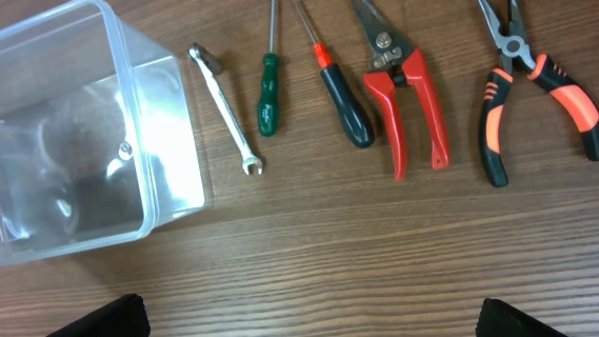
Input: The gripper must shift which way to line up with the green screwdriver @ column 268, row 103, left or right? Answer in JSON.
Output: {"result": "left"}
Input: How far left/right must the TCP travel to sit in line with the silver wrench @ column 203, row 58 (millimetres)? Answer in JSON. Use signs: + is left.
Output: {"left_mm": 101}
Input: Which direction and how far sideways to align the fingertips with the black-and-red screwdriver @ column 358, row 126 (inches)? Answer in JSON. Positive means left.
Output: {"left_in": -1.5}
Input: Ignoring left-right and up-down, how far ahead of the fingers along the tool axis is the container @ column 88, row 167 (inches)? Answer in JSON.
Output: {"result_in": 11.0}
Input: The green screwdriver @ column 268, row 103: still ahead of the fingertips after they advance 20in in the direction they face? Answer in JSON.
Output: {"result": false}
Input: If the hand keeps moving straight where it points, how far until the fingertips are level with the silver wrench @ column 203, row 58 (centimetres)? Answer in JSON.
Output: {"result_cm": 26.1}
